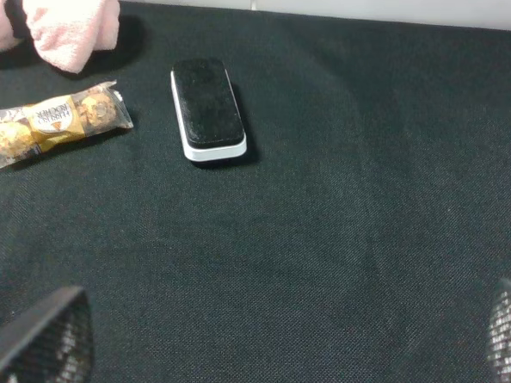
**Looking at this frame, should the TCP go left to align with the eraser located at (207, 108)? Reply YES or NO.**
YES

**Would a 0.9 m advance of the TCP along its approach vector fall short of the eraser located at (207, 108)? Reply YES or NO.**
NO

